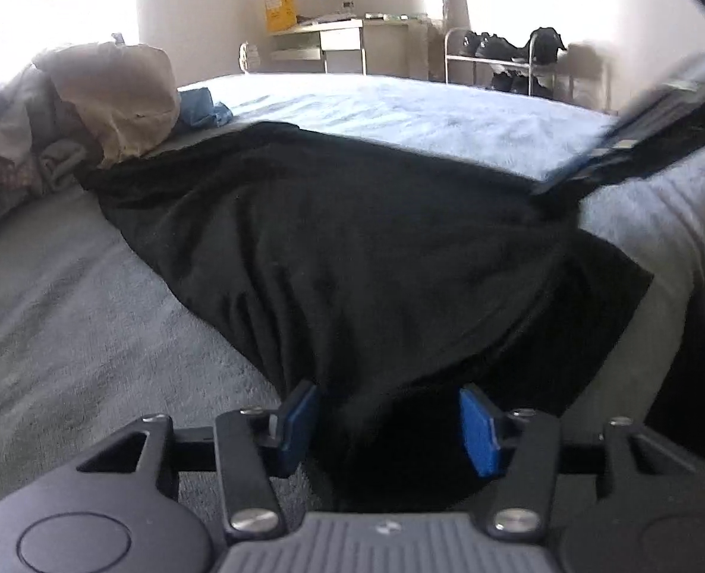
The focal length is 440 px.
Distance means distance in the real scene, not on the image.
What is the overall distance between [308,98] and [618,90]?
4.567ft

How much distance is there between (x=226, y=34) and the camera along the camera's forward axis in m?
2.117

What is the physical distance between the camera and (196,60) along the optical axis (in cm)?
209.8

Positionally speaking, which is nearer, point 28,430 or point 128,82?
point 28,430

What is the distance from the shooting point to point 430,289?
0.743ft

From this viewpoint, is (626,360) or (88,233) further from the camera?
(88,233)

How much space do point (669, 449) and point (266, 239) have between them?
0.259 meters

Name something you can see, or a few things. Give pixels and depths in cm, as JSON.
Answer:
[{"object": "black garment", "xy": [359, 261], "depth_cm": 25.4}, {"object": "grey bedspread", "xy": [56, 333], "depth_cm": 24.7}]

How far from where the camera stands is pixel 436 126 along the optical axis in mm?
526

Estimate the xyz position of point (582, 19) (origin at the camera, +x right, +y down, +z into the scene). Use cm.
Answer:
(93.1, -112.4, 141.5)

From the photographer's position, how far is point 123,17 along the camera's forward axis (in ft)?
6.139

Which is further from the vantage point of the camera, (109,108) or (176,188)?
(109,108)

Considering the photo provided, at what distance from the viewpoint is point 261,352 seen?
0.208m

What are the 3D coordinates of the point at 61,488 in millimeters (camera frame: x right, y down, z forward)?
(-53, 36, 61)

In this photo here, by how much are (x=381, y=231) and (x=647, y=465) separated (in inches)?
8.76

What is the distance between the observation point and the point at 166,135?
65.7 cm

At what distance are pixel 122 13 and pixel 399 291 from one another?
2573mm

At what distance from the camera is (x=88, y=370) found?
0.215 meters
